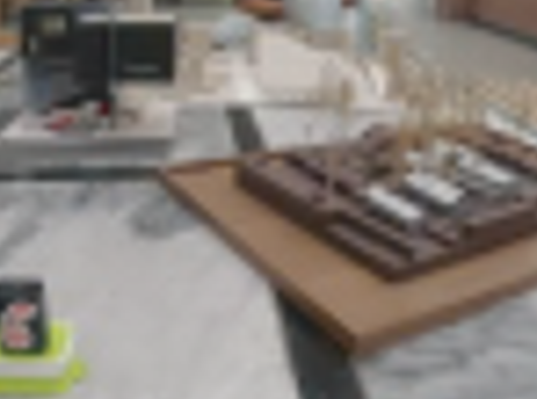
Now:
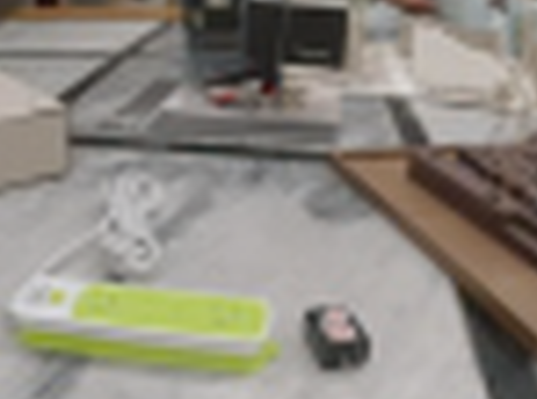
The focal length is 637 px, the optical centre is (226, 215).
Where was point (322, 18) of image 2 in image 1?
[149, 33]
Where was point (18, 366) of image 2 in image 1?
out of view
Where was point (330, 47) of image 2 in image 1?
[160, 62]
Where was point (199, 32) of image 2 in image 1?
[36, 58]
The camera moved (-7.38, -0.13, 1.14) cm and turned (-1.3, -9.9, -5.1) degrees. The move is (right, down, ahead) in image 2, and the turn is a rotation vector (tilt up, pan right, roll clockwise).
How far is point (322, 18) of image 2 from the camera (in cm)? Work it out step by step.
In image 1: (149, 33)
Lens distortion: too large to triangulate
Estimated depth ≈ 92.1 cm
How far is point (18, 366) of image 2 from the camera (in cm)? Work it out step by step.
In image 1: out of view, so can't triangulate
Estimated depth ≈ 44.9 cm
